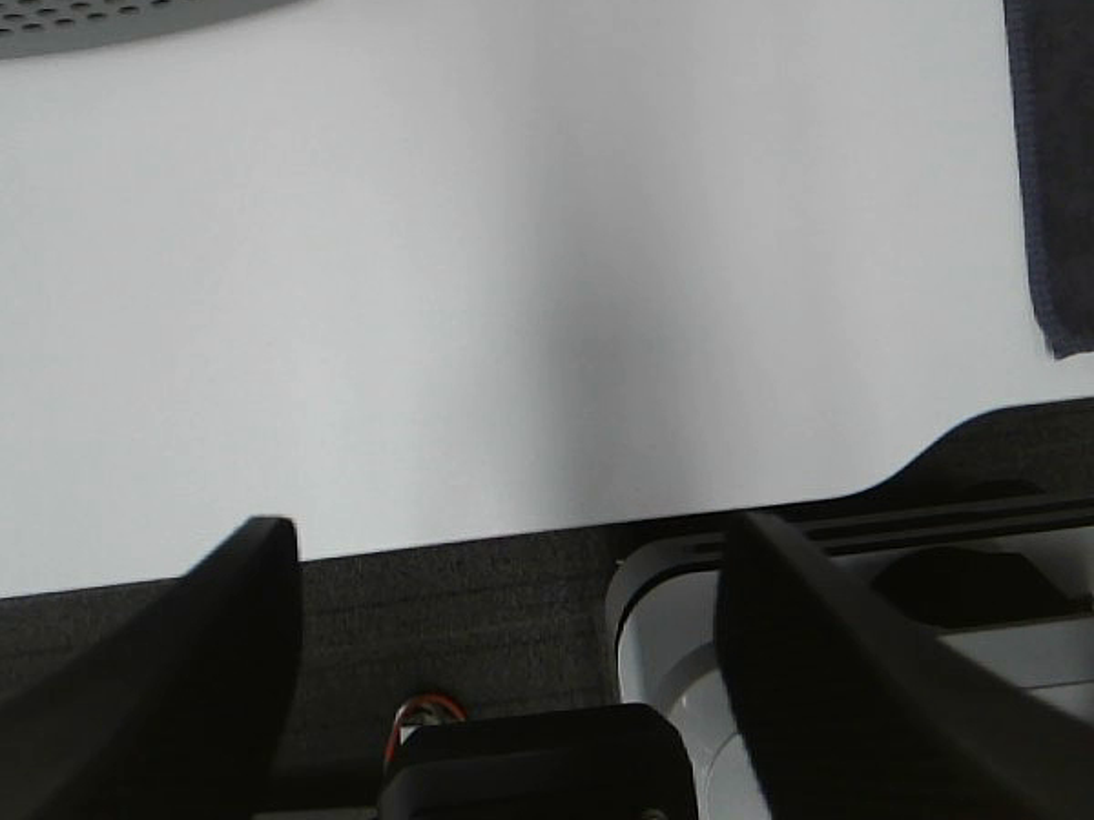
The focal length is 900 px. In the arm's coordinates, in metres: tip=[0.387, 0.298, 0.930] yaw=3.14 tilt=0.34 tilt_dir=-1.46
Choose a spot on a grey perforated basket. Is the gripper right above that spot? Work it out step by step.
Grey perforated basket: at (2, 0)
Where the gripper would land: (516, 418)
Offset right in the picture ≈ -0.148 m
Offset up in the picture ≈ 0.124 m
Picture right, in the arm's axes = (cos(yaw), sin(yaw)) = (cos(3.14), sin(3.14)) = (-1.000, 0.002)
Picture up, in the arm's axes = (-sin(yaw), cos(yaw)) = (-0.002, -1.000)
Move = offset right × picture right + offset up × picture up = -0.148 × (-1.000, 0.002) + 0.124 × (-0.002, -1.000) = (0.148, -0.124) m
Target = tip + move = (0.387, 0.298) + (0.148, -0.124) = (0.535, 0.174) m
Distance to move = √(0.148² + (-0.124)²) = 0.193 m
Lined up (within 0.02 m)? 0.193 ≥ 0.02, so no
